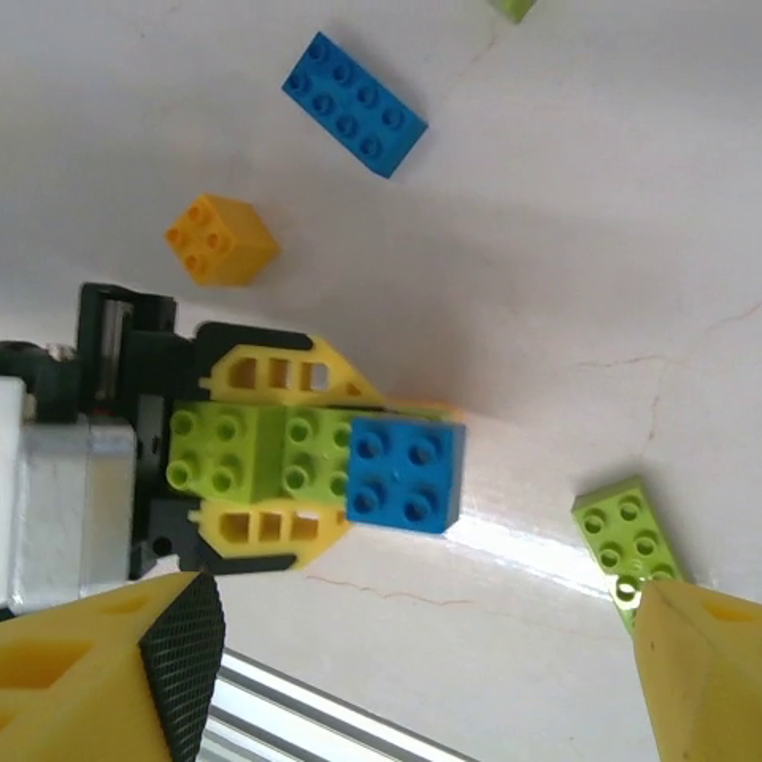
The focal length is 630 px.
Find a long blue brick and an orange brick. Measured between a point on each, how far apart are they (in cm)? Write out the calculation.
Long blue brick: pixel (354, 103), depth ≈ 28.2 cm
Orange brick: pixel (219, 238), depth ≈ 28.9 cm
Offset in the image plane ≈ 8.7 cm
Depth offset = 28.9 − 28.2 = 0.7 cm
Total distance = √(offset in the image plane² + depth offset²) = √(8.7² + 0.7²) = 8.7 cm
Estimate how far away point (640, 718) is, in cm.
29.6
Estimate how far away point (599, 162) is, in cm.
26.9
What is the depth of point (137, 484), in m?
0.198
